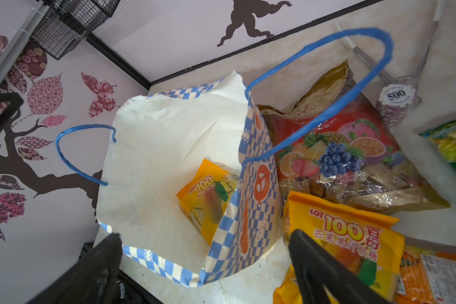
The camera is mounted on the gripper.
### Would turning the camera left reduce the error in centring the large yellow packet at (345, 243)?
no

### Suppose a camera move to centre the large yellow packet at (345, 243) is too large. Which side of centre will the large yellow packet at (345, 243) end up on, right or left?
left

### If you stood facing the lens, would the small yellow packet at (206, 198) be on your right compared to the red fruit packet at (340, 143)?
yes

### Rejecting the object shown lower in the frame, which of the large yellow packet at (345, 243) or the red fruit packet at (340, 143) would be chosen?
the red fruit packet

